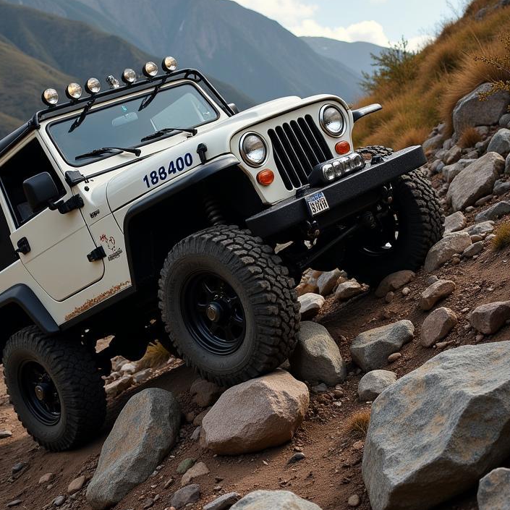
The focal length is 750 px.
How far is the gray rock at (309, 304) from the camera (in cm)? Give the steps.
Edge pixels: (309, 292), (309, 319)
True span ≈ 21.3 cm
Span in pixels = 319 − 292 = 27 px
Distance = focal length × true span / span in pixels = 750 × 21.3 / 27 = 591.7 cm
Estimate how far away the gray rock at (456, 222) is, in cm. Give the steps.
Edge pixels: (455, 212), (455, 231)
True span ≈ 17.5 cm
Span in pixels = 231 − 212 = 19 px
Distance = focal length × true span / span in pixels = 750 × 17.5 / 19 = 690.8 cm
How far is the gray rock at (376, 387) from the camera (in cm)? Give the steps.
Edge pixels: (359, 400), (392, 372)
True span ≈ 26.3 cm
Span in pixels = √((392 − 359)² + (400 − 372)²) = 43 px
Distance = focal length × true span / span in pixels = 750 × 26.3 / 43 = 458.7 cm
